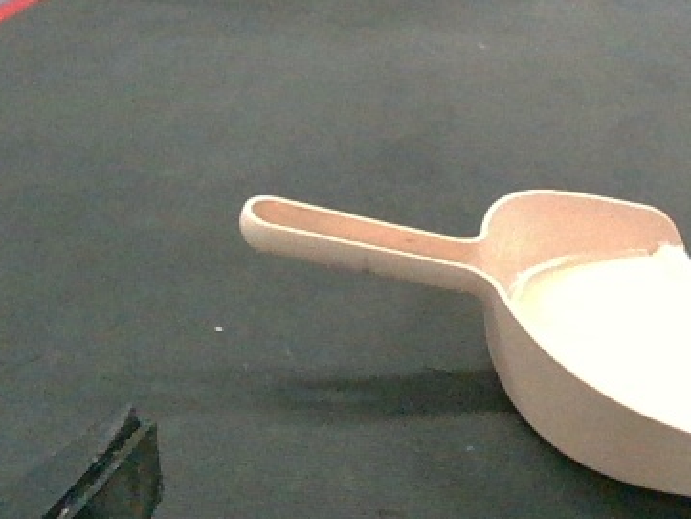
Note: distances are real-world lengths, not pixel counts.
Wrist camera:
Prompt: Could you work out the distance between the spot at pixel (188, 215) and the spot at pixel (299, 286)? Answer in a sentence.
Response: The direct distance between the spot at pixel (188, 215) and the spot at pixel (299, 286) works out to 0.140 metres.

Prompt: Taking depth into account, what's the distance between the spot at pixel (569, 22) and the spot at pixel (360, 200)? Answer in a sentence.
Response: A straight line from the spot at pixel (569, 22) to the spot at pixel (360, 200) would be 0.654 metres long.

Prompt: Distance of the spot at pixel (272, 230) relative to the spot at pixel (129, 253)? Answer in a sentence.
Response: distance from the spot at pixel (129, 253) to the spot at pixel (272, 230) is roughly 0.201 metres

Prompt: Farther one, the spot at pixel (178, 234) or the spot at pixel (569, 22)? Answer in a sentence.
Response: Of the pair the spot at pixel (178, 234) and the spot at pixel (569, 22), the one farther out is the spot at pixel (569, 22).

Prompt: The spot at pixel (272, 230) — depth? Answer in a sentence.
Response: The depth at the spot at pixel (272, 230) is 0.369 metres.

